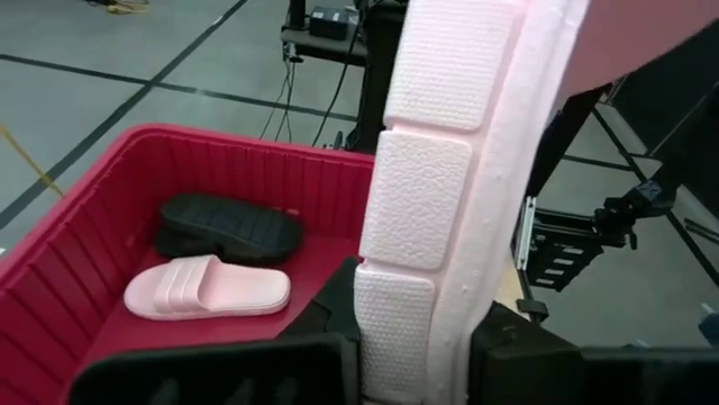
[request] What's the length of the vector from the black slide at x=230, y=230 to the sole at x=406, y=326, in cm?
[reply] 58.4 centimetres
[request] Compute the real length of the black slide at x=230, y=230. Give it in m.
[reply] 0.240 metres
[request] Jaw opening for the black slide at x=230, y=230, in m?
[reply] 0.110 metres
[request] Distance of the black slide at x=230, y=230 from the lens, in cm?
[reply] 60.6 centimetres
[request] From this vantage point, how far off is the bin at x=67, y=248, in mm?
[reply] 459 millimetres
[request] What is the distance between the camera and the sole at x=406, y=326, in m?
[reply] 0.068 metres
